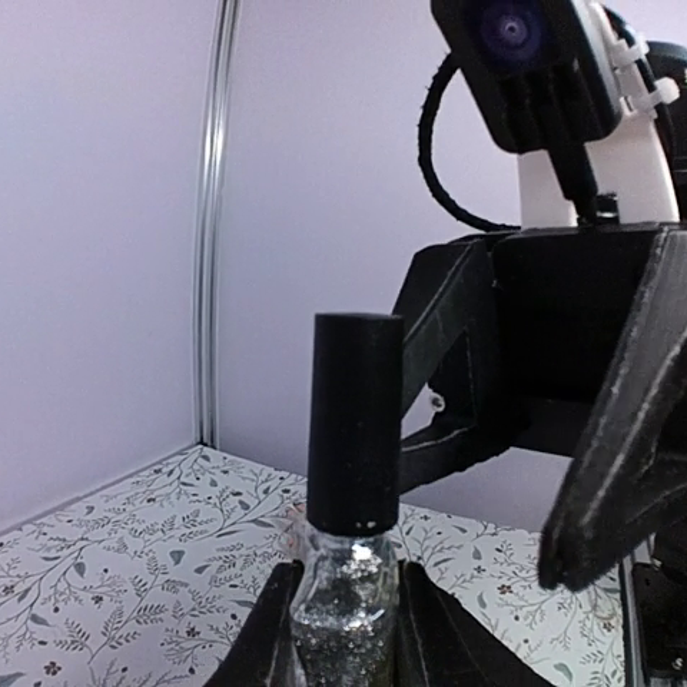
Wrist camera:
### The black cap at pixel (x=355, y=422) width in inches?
0.5in.

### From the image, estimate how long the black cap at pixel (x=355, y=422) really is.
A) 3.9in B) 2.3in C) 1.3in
C)

